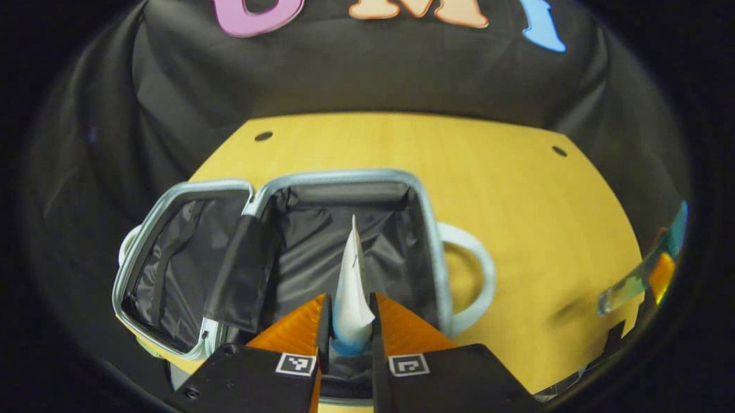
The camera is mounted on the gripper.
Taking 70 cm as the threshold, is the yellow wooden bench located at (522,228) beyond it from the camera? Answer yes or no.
No
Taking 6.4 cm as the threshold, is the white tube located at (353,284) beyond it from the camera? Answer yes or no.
Yes
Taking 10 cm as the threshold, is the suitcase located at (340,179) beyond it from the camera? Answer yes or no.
Yes
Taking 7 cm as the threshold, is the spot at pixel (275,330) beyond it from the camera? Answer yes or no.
Yes
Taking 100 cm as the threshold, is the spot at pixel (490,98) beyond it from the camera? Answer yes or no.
No
